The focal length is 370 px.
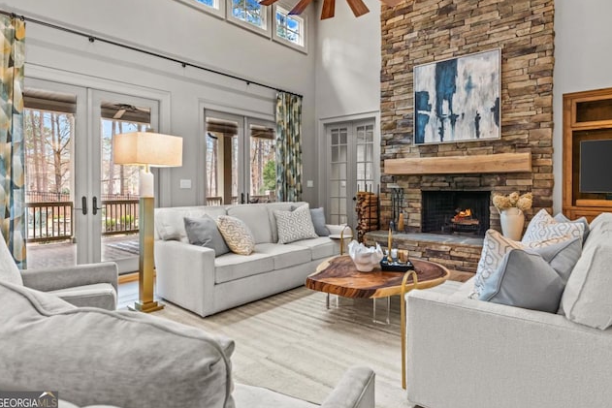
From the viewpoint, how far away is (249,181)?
5983 mm

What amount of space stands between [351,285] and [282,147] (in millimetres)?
4022

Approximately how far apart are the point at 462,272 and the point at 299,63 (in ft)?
14.5

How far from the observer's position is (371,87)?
6121 mm

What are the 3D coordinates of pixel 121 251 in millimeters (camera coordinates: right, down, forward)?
(-2235, 576, 4482)

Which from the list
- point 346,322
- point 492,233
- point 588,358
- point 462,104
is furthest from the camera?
point 462,104

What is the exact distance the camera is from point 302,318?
10.1 feet

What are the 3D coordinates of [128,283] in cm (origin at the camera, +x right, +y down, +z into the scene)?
(-208, 93, 433)

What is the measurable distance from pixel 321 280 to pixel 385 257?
0.77m

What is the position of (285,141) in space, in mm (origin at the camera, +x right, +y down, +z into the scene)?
(-345, -1068, 6261)

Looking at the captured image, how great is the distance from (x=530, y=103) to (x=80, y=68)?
208 inches

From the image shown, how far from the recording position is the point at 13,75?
3.51 metres

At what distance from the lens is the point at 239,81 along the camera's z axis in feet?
18.6

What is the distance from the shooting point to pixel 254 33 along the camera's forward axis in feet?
19.1

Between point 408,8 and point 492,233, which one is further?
point 408,8

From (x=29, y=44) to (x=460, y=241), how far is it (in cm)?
533

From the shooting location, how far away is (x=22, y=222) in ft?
11.8

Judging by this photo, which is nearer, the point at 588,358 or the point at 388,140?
the point at 588,358

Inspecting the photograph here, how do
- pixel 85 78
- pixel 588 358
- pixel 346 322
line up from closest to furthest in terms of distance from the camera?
pixel 588 358, pixel 346 322, pixel 85 78

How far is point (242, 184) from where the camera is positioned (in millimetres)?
5873

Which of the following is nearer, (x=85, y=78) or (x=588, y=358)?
(x=588, y=358)

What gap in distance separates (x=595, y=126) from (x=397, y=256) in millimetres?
3096

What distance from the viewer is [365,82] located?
6.20m
